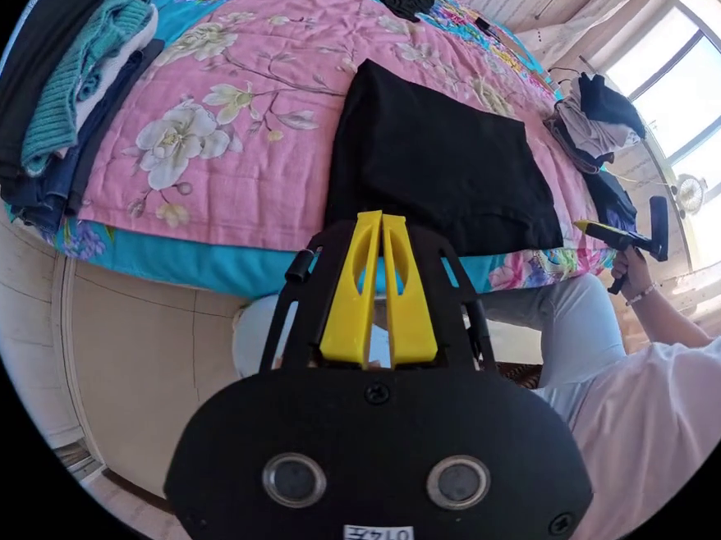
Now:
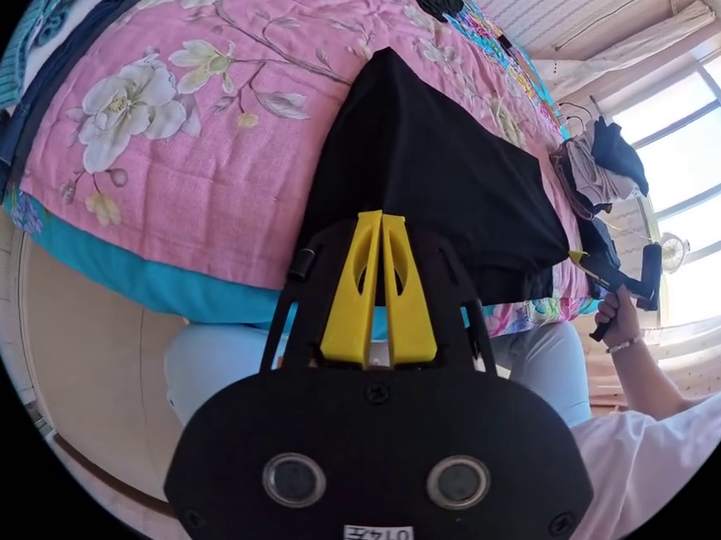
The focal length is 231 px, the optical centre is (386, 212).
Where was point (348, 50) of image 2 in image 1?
[338, 69]
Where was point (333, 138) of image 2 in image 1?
[340, 137]
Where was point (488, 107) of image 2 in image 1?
[471, 88]
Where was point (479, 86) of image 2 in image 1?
[460, 72]
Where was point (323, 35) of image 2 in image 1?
[315, 61]
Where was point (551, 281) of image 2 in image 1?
[559, 231]
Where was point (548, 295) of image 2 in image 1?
[560, 245]
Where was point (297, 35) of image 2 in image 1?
[296, 66]
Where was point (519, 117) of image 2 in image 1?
[505, 92]
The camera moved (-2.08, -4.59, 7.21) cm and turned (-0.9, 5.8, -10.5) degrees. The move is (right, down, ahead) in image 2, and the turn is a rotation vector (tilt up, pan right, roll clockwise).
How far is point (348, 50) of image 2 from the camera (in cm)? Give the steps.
Match in image 1: (338, 69)
Lens distortion: too large to triangulate
Estimated depth ~ 28.8 cm
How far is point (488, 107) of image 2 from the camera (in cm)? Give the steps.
Match in image 1: (471, 88)
Lens distortion: too large to triangulate
Estimated depth ~ 54.9 cm
